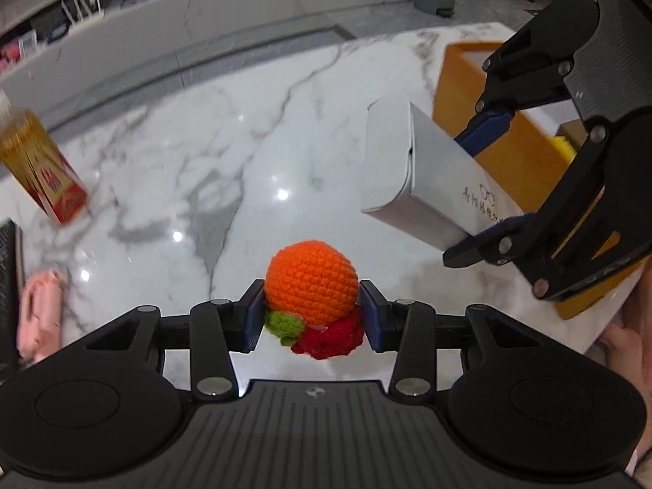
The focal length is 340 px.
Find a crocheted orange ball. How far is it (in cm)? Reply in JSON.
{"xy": [312, 281], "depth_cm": 12.5}
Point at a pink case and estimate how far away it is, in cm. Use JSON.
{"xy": [40, 308], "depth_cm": 24.5}
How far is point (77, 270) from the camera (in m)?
0.305
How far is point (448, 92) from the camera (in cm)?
34.4
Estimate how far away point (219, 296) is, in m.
0.286
